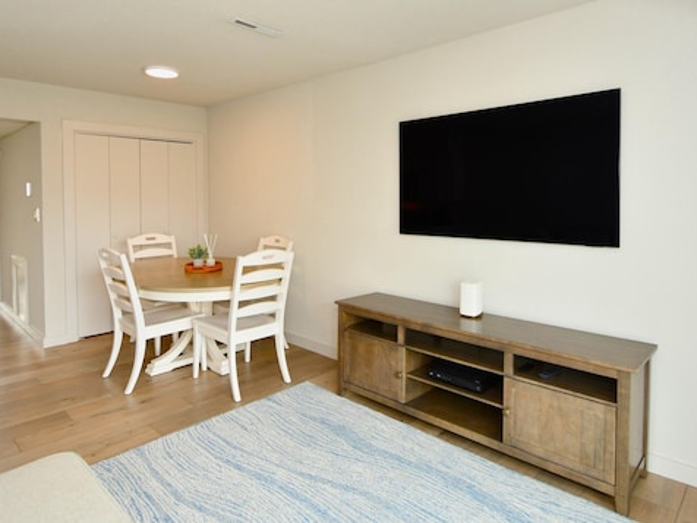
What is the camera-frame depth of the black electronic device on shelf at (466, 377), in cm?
266.8
